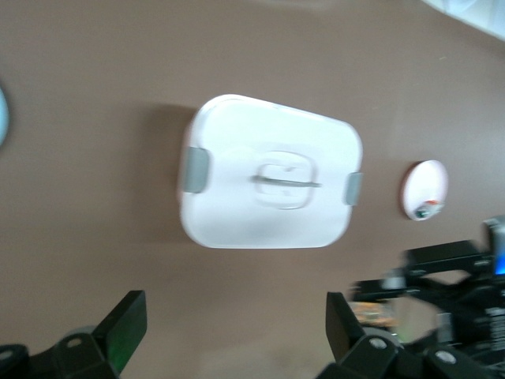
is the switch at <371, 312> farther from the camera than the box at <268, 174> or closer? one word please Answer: closer
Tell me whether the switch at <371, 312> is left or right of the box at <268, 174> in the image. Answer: right
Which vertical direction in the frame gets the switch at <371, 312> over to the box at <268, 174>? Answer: up
